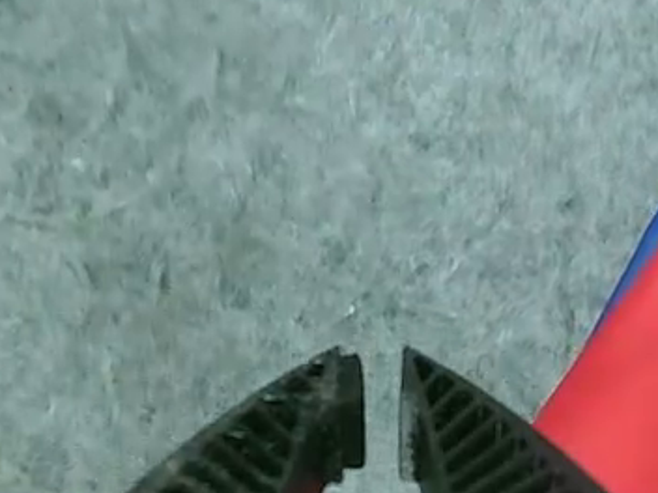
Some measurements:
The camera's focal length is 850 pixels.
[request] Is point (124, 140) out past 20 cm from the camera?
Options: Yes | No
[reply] Yes
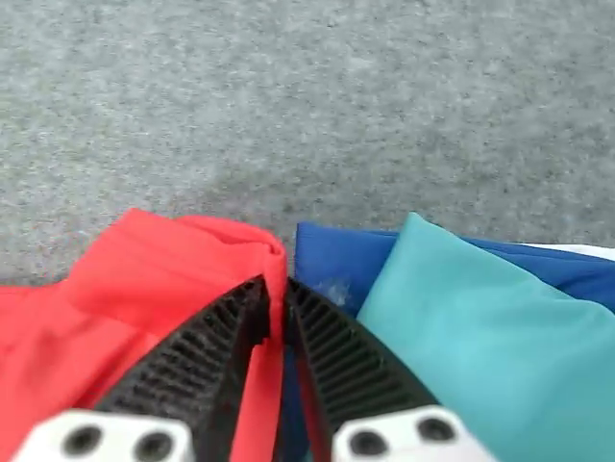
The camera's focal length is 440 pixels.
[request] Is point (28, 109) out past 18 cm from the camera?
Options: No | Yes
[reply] Yes
